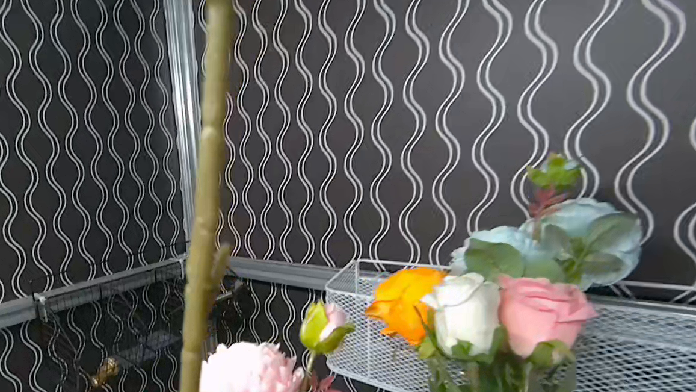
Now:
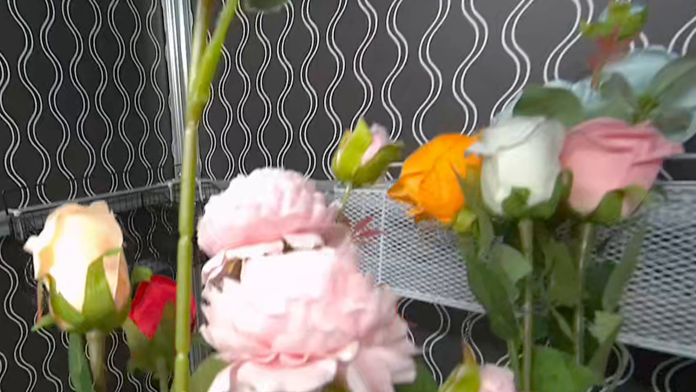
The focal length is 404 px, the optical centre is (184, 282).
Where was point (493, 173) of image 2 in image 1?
[442, 323]
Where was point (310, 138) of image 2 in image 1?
[309, 225]
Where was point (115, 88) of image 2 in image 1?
[131, 178]
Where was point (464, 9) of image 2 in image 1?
[438, 128]
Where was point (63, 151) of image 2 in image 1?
[84, 238]
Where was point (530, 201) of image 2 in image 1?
[472, 351]
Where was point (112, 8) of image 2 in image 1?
[129, 111]
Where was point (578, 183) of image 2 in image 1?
[515, 333]
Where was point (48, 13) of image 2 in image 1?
[72, 123]
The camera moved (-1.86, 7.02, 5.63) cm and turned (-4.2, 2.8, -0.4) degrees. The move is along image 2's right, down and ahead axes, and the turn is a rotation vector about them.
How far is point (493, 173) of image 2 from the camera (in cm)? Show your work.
Match in image 1: (442, 323)
Lens distortion: small, but non-square pixels can throw off triangulation
Estimated depth ≈ 25.1 cm
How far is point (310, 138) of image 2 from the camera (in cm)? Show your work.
Match in image 1: (309, 225)
Lens distortion: small, but non-square pixels can throw off triangulation
Estimated depth ≈ 62.6 cm
